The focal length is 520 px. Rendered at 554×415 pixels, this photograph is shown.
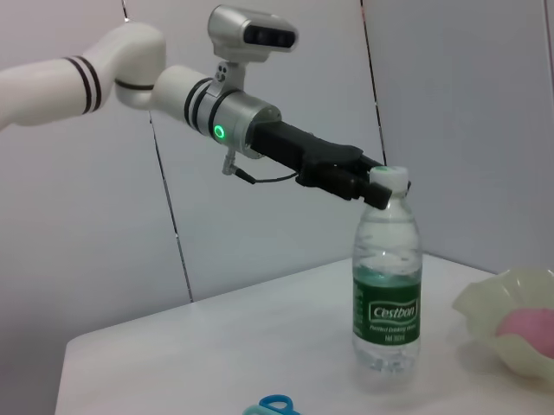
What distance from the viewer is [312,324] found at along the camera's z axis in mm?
706

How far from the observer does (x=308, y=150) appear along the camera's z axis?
18.94 inches

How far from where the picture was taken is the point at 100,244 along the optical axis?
866 millimetres

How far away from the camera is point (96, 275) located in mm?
868

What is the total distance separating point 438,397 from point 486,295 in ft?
0.457

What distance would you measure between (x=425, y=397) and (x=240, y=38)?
1.214 feet

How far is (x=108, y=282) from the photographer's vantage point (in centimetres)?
87.5

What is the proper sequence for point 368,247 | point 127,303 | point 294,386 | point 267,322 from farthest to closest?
point 127,303 → point 267,322 → point 294,386 → point 368,247

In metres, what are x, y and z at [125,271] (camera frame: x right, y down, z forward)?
(-0.263, 0.106, 0.882)

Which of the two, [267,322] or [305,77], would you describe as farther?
[305,77]

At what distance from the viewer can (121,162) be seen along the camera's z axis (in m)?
0.860

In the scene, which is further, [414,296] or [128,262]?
[128,262]

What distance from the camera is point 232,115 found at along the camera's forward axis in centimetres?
52.3

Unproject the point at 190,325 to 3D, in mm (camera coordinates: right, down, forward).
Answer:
(-139, 176, 792)

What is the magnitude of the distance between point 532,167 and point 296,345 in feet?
1.198

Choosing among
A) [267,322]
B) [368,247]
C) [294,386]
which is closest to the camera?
[368,247]

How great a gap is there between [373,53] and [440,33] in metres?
0.194

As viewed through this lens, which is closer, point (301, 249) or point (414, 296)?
point (414, 296)

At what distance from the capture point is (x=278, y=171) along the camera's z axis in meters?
0.937

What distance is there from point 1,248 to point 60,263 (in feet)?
0.288

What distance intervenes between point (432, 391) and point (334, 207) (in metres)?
0.517

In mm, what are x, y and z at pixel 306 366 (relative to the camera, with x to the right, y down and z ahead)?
(27, 177, 589)

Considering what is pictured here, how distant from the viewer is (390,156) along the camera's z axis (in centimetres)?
97.3
